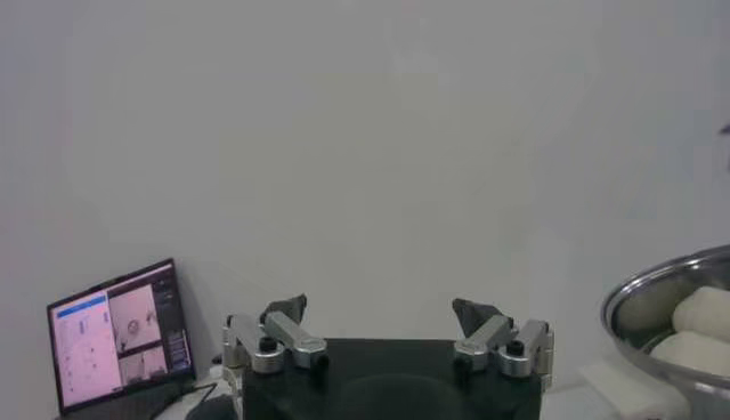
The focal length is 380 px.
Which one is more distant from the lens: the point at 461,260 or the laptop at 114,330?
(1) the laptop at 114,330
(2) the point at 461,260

(1) the laptop at 114,330

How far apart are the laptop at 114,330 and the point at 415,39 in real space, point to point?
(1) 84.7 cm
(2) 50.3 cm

(1) 84.7 cm

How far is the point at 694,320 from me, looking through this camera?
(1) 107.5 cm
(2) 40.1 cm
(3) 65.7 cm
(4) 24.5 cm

(2) 40.1 cm

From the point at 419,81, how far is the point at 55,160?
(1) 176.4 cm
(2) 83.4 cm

(2) 83.4 cm

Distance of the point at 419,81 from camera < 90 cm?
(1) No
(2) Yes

(2) Yes

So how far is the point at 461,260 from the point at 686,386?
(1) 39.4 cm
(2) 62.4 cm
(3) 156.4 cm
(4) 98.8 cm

(1) 39.4 cm

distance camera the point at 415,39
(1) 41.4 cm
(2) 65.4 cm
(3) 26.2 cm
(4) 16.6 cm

(2) 65.4 cm

